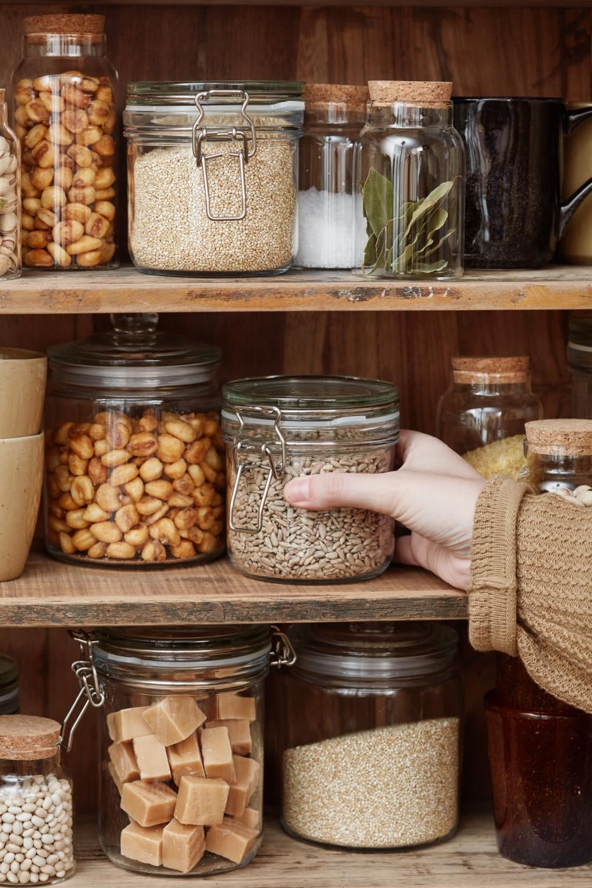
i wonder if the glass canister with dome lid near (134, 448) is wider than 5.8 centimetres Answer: Yes.
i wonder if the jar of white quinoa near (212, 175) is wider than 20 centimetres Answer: No.
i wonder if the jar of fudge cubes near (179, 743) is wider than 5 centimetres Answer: Yes.
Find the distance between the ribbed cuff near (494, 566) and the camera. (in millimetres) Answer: Depth: 1052 millimetres.
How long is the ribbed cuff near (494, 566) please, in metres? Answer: 0.100 metres or so.
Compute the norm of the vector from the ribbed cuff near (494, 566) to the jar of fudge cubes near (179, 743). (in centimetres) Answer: I'd say 23.0 centimetres.
